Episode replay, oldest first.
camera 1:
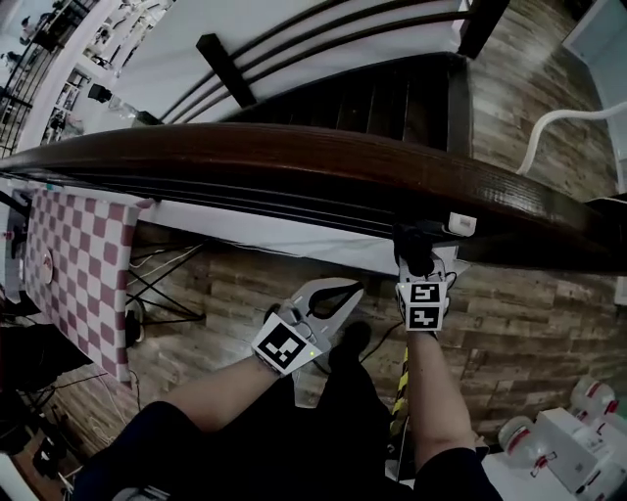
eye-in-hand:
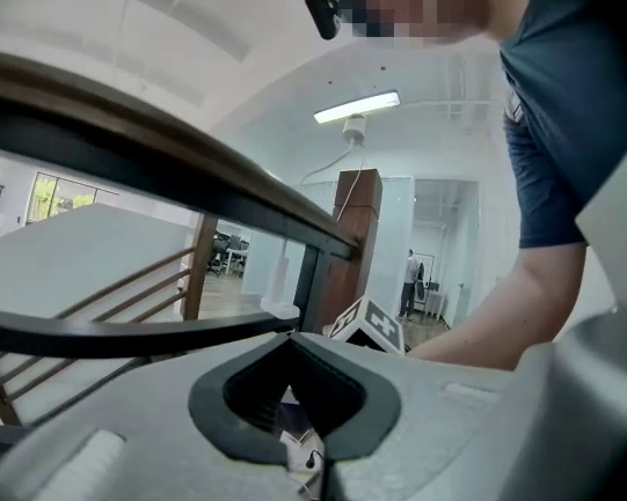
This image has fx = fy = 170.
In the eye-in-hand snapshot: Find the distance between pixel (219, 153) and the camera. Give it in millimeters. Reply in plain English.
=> Around 159 mm.
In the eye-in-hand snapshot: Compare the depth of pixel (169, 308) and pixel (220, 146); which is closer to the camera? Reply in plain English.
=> Pixel (220, 146), by the look of it.
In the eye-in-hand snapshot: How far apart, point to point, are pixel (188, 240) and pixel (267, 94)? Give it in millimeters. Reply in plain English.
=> That's roughly 1426 mm.
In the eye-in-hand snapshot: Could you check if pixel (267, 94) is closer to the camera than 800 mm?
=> No.
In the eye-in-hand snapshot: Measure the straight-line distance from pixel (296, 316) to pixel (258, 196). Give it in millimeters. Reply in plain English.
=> It comes to 241 mm.
